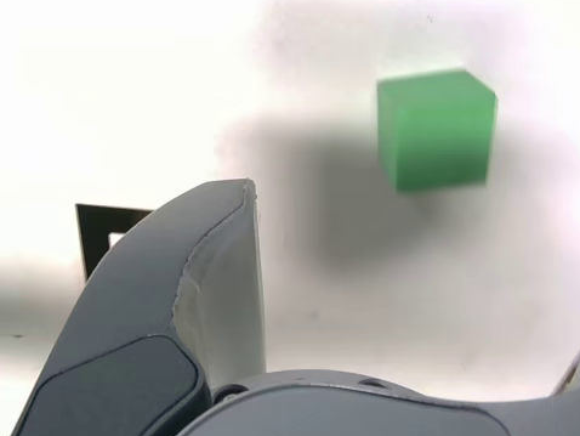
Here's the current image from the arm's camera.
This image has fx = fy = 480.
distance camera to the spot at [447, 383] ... 34.0 centimetres
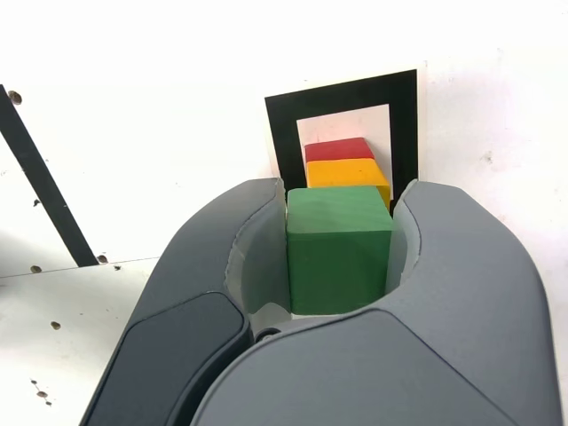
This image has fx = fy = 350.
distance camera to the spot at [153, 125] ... 23.8 centimetres
